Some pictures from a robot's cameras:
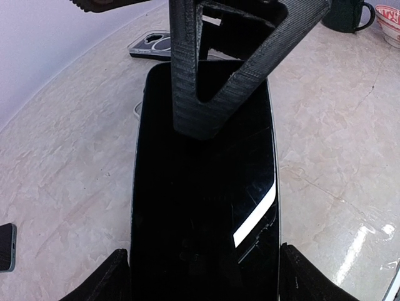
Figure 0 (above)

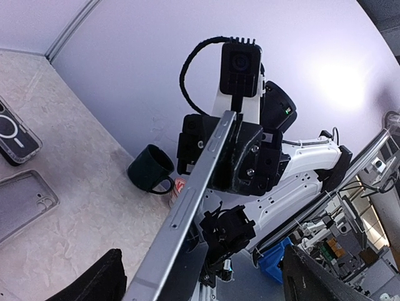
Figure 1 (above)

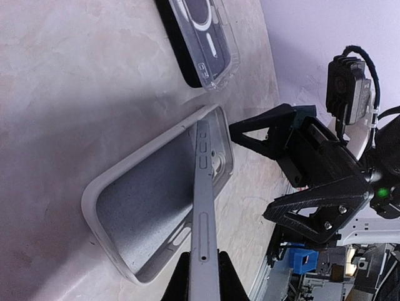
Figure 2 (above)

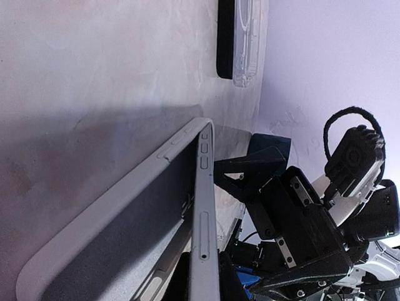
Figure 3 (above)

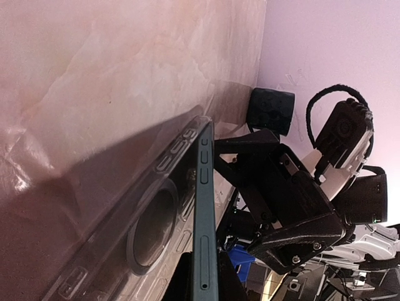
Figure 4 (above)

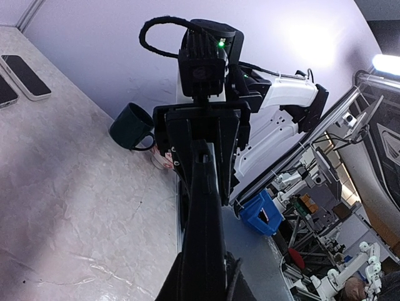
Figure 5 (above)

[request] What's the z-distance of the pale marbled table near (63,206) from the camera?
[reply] approx. 10.2 inches
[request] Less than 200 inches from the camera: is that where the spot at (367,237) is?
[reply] yes
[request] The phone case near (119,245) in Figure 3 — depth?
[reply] approx. 3.1 inches
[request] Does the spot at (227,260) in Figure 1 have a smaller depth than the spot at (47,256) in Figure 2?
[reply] no
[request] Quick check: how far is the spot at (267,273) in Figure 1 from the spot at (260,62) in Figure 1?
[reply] approx. 28.8 inches
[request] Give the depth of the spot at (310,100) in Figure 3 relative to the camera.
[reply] approx. 20.5 inches
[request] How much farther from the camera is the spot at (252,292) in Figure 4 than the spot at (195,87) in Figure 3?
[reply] 123.5 inches
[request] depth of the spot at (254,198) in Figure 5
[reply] approx. 32.1 inches
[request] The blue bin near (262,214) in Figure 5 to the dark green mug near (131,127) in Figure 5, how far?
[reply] approx. 24.3 inches
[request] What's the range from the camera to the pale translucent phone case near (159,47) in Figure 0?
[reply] approx. 14.2 inches
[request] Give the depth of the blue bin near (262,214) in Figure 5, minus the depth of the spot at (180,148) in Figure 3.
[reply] 28.7 inches
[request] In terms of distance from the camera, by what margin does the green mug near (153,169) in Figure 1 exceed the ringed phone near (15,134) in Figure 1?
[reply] approx. 8.7 inches
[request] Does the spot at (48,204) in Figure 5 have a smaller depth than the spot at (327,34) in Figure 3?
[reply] yes
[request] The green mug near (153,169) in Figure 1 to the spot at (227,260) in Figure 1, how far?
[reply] approx. 12.7 inches
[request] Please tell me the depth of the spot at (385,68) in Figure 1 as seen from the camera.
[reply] approx. 21.6 inches
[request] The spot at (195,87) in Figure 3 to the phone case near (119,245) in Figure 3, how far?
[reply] approx. 4.1 inches
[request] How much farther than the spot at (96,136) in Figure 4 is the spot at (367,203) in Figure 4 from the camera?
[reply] approx. 5.0 inches
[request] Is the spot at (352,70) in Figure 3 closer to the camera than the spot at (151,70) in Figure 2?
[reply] no
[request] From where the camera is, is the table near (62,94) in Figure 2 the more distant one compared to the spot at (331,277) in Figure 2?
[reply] no
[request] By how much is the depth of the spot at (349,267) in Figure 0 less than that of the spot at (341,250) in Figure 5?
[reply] 107.8 inches
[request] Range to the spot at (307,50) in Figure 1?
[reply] approx. 22.5 inches
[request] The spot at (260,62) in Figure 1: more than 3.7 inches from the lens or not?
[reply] yes
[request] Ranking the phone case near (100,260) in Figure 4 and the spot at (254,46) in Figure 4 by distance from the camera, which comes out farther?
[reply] the spot at (254,46) in Figure 4
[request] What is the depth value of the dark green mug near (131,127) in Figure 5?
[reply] approx. 19.7 inches
